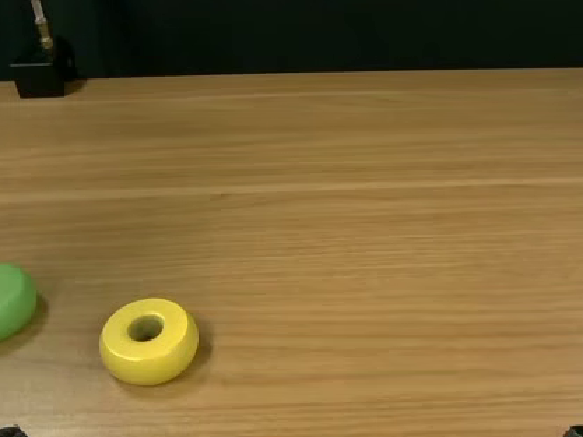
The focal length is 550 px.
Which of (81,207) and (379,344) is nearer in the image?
(379,344)

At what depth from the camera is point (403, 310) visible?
12.10 inches

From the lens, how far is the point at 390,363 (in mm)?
276

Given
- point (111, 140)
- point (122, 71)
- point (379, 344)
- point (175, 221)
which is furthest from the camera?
point (122, 71)

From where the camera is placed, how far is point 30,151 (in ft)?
1.535

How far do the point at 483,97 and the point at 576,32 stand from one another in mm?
208

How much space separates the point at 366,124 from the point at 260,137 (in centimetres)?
9.8

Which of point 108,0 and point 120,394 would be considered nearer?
point 120,394

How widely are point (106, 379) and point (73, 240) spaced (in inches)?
5.05

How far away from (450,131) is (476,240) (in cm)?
15.8

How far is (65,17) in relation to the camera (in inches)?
26.28

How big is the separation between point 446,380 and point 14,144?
41.3cm

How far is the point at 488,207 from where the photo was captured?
0.391 metres

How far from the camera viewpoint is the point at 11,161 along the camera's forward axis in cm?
45.7

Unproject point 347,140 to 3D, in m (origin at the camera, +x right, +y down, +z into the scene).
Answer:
(0.048, -0.067, 0.477)

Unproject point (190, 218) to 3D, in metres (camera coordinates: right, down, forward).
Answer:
(-0.071, 0.000, 0.384)

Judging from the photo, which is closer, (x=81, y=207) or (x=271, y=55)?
(x=81, y=207)

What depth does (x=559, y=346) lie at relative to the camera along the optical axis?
11.18 inches

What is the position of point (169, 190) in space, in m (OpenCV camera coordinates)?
(-0.092, -0.021, 0.414)

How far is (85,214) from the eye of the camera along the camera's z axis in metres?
0.391

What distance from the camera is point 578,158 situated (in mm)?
447

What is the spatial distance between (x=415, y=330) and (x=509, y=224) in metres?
0.128

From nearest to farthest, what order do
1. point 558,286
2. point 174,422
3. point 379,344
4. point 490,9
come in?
point 174,422 → point 379,344 → point 558,286 → point 490,9
